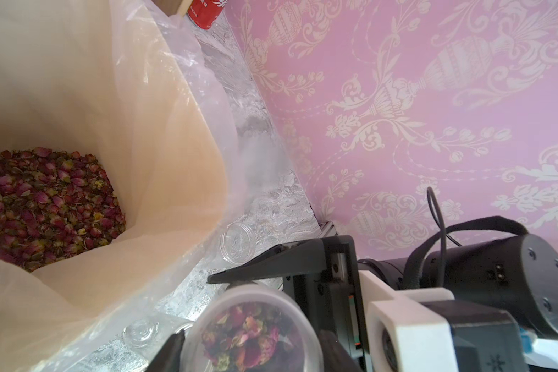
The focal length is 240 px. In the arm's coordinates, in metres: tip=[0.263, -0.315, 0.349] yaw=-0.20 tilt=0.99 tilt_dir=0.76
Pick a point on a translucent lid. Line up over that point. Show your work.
Translucent lid: pixel (252, 370)
Where the gripper would land: (253, 343)
Gap right in the image ≈ -0.001 m
Gap up in the image ≈ -0.008 m
Image right, in the arm's axes = (cos(yaw), sin(yaw)) = (cos(-0.20), sin(-0.20)) = (0.980, -0.199)
Image up, in the arm's axes = (-sin(yaw), cos(yaw)) = (0.199, 0.980)
Move = gap right × image right + gap up × image up = -0.001 × (0.980, -0.199) + (-0.008) × (0.199, 0.980) = (-0.003, -0.008) m
Goal = tip + move = (0.263, -0.315) + (-0.003, -0.008) = (0.260, -0.323) m
Distance to move = √((-0.003)² + (-0.008)²) = 0.009 m
Already lined up (within 0.02 m)? 0.009 < 0.02, so yes
